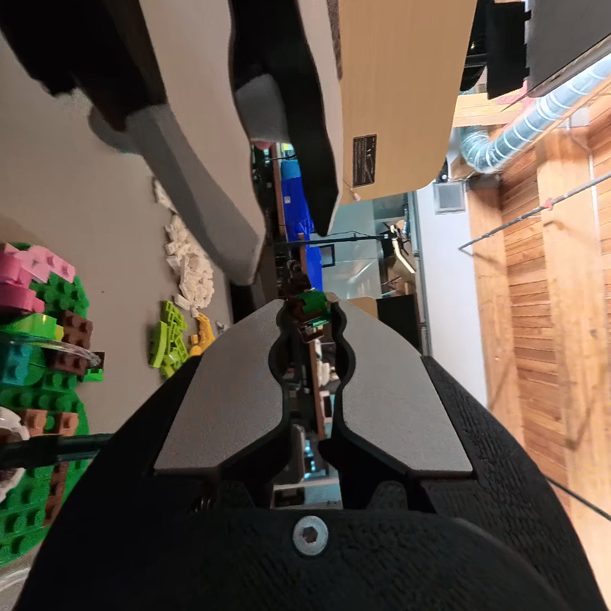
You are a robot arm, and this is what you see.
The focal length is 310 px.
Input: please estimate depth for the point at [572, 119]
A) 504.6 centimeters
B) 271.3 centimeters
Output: B)
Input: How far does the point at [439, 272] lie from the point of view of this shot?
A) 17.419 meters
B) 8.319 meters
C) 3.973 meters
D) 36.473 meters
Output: C)
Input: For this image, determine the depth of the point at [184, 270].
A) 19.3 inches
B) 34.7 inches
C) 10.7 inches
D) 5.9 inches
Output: C)
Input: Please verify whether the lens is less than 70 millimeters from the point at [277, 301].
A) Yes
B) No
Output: B)
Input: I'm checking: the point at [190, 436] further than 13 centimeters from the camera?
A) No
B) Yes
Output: A)
